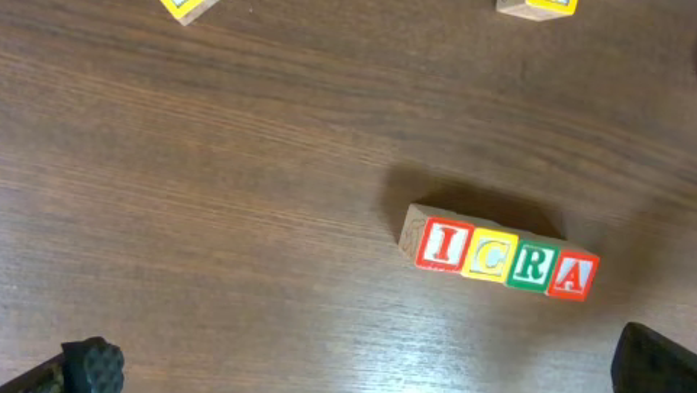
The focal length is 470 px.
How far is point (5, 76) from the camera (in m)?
0.226
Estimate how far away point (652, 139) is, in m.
0.319
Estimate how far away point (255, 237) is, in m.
0.272
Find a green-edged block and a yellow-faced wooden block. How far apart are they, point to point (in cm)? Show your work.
Green-edged block: at (536, 254), depth ≈ 28.2 cm
Yellow-faced wooden block: at (491, 250), depth ≈ 27.4 cm
Difference across the image ≈ 3.0 cm
Depth difference = 28.2 - 27.4 = 0.8 cm
Distance = √(difference across the image² + depth difference²) = √(3.0² + 0.8²) = 3.1 cm
